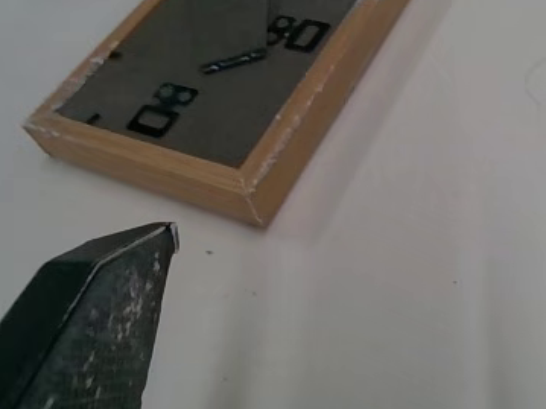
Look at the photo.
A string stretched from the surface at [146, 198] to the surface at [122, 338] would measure 6.1 in.
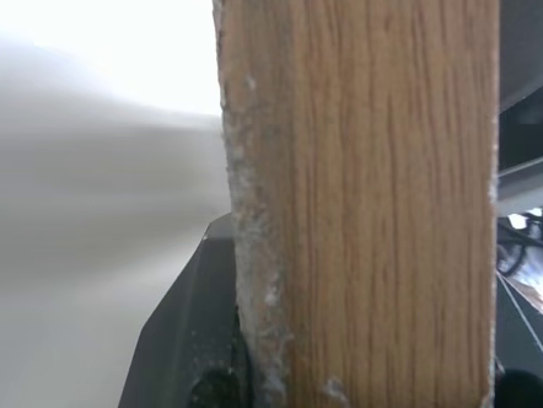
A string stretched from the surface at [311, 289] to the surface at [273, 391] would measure 0.6 in.
